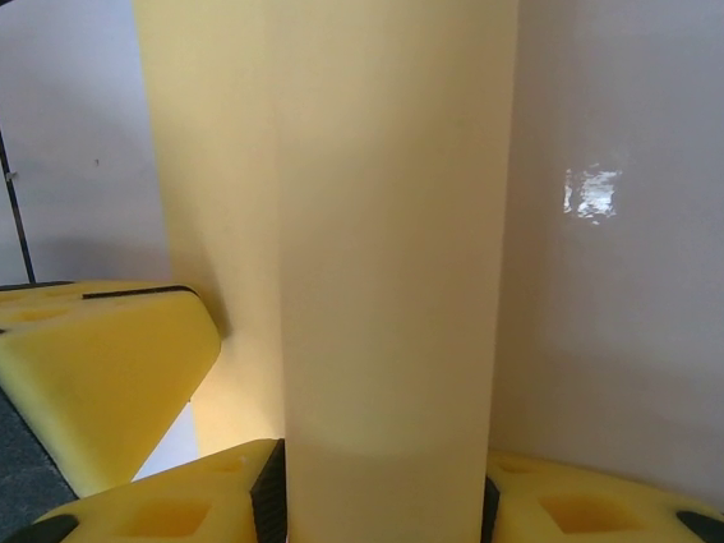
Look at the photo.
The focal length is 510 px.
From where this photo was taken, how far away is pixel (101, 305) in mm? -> 95 mm
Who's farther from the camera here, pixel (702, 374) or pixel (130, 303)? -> Pixel (130, 303)
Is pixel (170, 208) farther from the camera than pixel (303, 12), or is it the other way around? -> Pixel (170, 208)
